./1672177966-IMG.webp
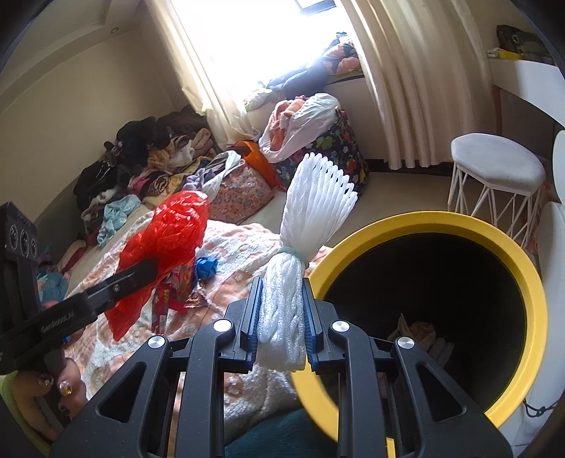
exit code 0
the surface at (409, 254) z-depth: 24.5 cm
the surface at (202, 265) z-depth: 31.5 cm
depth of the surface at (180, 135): 154.2 cm
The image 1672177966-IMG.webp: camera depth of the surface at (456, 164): 44.3 cm
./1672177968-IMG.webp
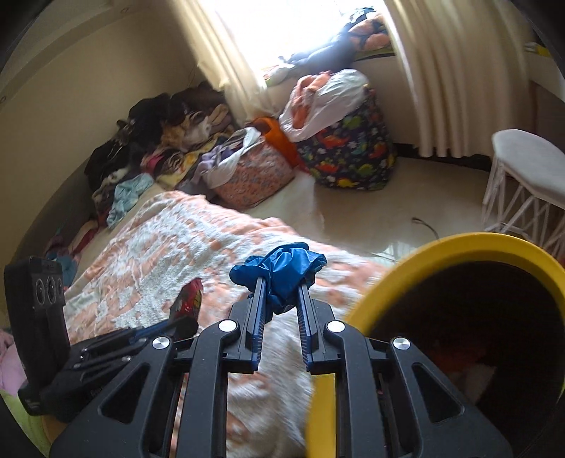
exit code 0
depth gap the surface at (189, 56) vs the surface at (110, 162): 19.8 cm
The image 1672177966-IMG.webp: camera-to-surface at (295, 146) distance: 99.8 cm
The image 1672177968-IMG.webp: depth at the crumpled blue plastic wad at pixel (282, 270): 11.6 cm
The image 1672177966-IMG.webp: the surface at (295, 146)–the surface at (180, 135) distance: 113.4 cm
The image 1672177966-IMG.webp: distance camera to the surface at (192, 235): 14.9 cm
